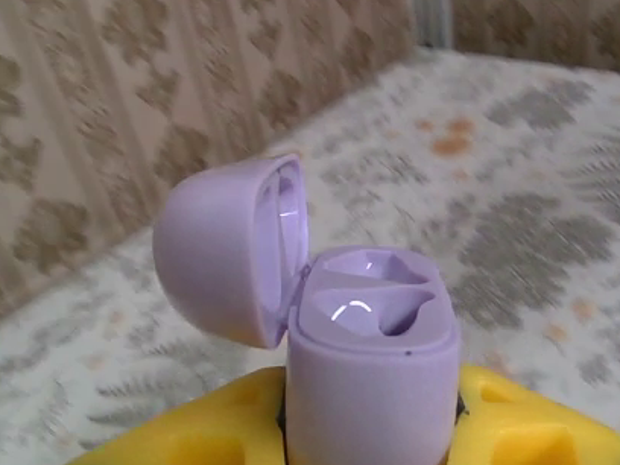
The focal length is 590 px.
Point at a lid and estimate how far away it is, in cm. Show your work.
Position in the image: (231, 228)
Endpoints: (230, 166), (230, 339)
Size in pixels = 339 - 166 = 173 px
Physical size ≈ 2.1 cm
Distance = focal length × physical size / size in pixels = 590 × 2.1 / 173 = 7.2 cm
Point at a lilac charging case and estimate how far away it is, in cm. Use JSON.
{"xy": [366, 319], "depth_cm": 7.5}
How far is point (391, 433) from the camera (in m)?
0.062
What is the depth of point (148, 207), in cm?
57.2
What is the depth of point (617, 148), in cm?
52.9
